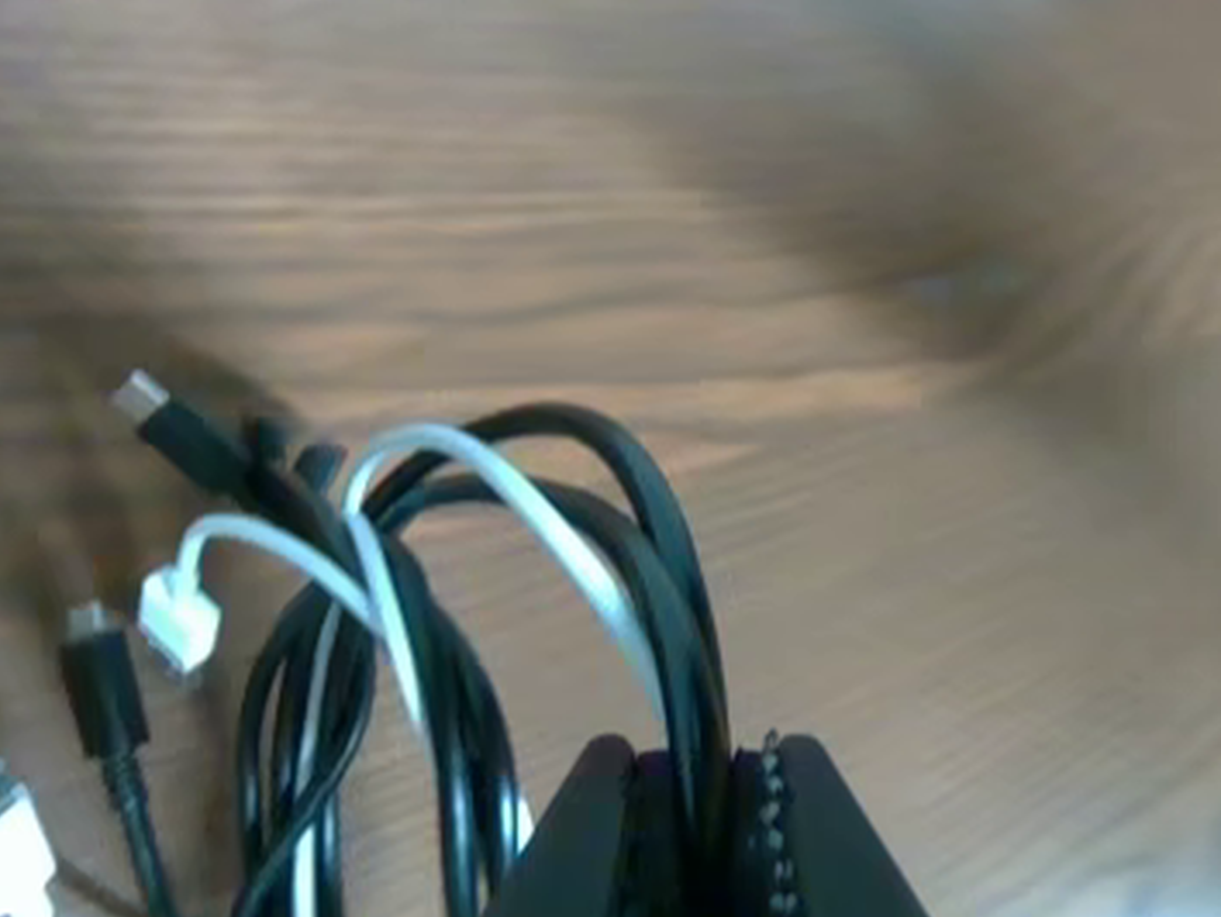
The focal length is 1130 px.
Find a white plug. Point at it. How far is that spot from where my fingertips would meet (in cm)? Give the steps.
Where the fingertips would meet: at (697, 801), depth: about 9.5 cm
White plug: at (184, 615), depth: about 22.5 cm
Ahead = object depth - fingertip depth = 22.5 - 9.5 = 13.0 cm
Right of the fingertips: about -10.5 cm
Down from the fingertips: about 0.9 cm
Distance = sqrt(ahead^2 + right^2 + down^2) = sqrt(13.0^2 + (-10.5)^2 + 0.9^2) = 16.7 cm
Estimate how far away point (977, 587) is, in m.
0.390
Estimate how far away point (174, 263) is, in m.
0.255
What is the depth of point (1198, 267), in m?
0.578
